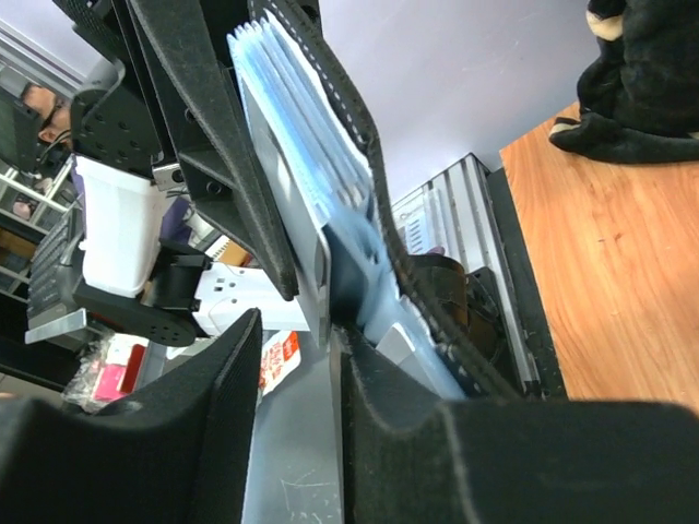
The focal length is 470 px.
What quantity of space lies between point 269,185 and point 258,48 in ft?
0.129

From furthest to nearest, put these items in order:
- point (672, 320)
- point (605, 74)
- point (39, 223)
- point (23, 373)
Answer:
point (39, 223) → point (23, 373) → point (605, 74) → point (672, 320)

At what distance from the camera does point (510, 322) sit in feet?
1.703

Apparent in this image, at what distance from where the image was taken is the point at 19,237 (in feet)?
12.859

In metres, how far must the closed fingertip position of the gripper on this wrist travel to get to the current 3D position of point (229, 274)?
0.337

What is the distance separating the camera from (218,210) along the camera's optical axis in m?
0.180

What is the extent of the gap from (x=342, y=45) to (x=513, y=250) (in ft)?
1.075

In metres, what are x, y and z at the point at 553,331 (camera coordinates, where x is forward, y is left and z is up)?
(0.474, -0.198, -0.068)

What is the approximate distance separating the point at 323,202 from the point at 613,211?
47.8 cm

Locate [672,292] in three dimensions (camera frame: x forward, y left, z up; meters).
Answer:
(0.416, -0.272, -0.025)

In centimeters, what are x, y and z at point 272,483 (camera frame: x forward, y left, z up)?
(66.3, 11.1, -31.5)

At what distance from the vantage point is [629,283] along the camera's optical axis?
0.445 m

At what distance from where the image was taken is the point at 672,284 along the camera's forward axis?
1.372 feet

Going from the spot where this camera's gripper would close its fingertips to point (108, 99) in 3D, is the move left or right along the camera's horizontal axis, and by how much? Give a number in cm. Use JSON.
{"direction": "left", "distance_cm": 11.8}

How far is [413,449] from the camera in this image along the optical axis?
4.3cm

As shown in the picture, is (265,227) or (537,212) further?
(537,212)

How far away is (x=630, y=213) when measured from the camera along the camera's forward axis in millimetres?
478

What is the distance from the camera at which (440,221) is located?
0.679 metres

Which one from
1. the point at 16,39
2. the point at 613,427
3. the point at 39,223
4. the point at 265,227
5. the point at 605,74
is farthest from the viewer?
the point at 39,223

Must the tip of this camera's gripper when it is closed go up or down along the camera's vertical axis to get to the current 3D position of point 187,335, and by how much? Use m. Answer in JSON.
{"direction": "down", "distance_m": 0.054}

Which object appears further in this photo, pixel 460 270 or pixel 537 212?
pixel 537 212

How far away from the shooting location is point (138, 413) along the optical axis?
6.6 centimetres

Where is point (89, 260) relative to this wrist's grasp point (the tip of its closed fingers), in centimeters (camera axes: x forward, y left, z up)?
(25.0, 21.4, 2.0)

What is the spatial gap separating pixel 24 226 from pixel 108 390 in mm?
1752

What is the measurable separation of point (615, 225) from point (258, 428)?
58.1 centimetres

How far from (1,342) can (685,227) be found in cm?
451.3

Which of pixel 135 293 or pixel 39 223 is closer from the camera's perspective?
pixel 135 293
